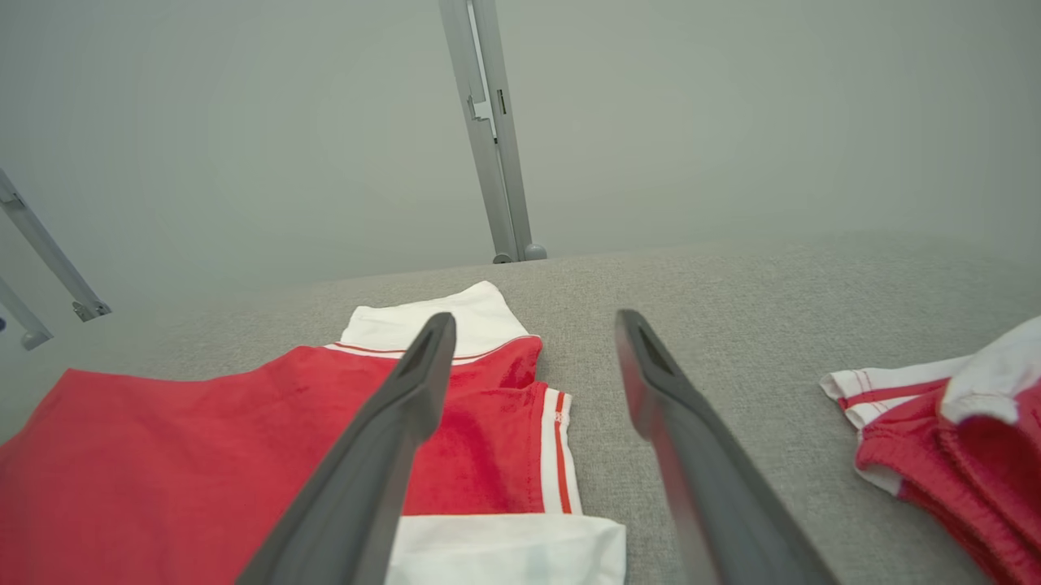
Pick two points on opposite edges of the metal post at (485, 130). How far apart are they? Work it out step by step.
Actual size ≈ 7.5 cm
Edges: (468, 134), (514, 124)
Size in the image = √((514 − 468)² + (134 − 124)²) = 47 px
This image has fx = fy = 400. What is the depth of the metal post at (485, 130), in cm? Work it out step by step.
Depth = focal length × actual size ÷ size in the image = 400 × 7.5 ÷ 47 = 63.8 cm
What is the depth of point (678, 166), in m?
0.636
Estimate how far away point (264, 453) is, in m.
0.232
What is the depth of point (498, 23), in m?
0.564
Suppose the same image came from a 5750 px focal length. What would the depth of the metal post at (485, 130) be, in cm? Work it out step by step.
Depth = focal length × actual size ÷ size in the image = 5750 × 7.5 ÷ 47 = 917.6 cm
